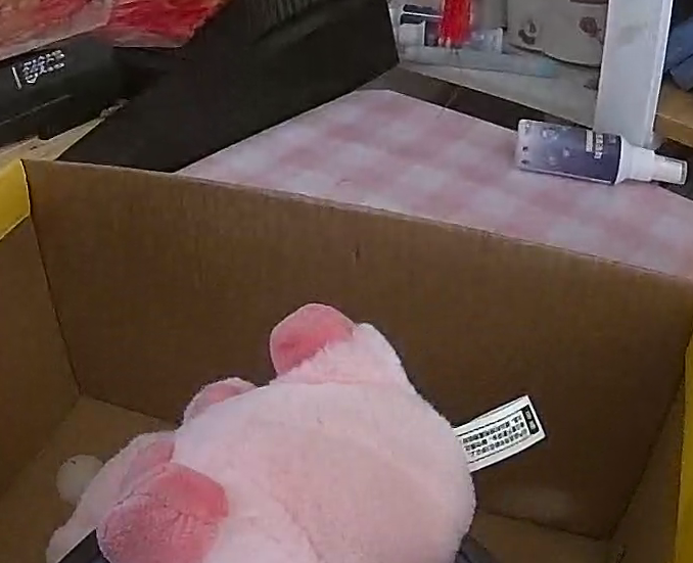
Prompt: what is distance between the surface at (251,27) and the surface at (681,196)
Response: Around 346 mm, point to point.

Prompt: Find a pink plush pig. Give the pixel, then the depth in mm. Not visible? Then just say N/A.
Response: (297,503), 113 mm

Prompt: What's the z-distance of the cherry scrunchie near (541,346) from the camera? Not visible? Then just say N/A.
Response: N/A

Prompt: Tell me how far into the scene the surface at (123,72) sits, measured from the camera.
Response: 531 mm from the camera.

